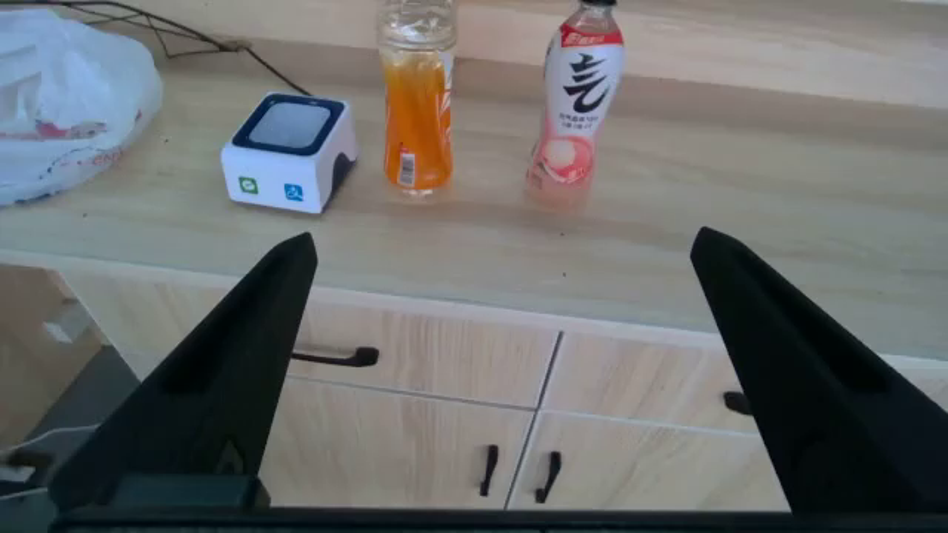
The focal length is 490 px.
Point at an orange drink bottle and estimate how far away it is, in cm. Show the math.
Pixel: (415, 101)
Edges: (387, 97), (451, 97)
Apparent size = 451 − 387 = 64 px
True size ≈ 5.6 cm
Distance from the camera = focal length × true size ÷ apparent size = 490 × 5.6 ÷ 64 = 42.9 cm
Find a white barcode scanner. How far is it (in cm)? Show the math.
Pixel: (289, 153)
Edges: (230, 142), (355, 161)
Apparent size = √((355 − 230)² + (161 − 142)²) = 126 px
True size ≈ 12.0 cm
Distance from the camera = focal length × true size ÷ apparent size = 490 × 12.0 ÷ 126 = 46.7 cm
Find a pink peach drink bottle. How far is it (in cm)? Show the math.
Pixel: (576, 101)
Edges: (545, 95), (611, 105)
Apparent size = √((611 − 545)² + (105 − 95)²) = 67 px
True size ≈ 5.7 cm
Distance from the camera = focal length × true size ÷ apparent size = 490 × 5.7 ÷ 67 = 41.7 cm
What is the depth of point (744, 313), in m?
0.10
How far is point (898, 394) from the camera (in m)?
0.07
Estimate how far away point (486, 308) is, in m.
0.41
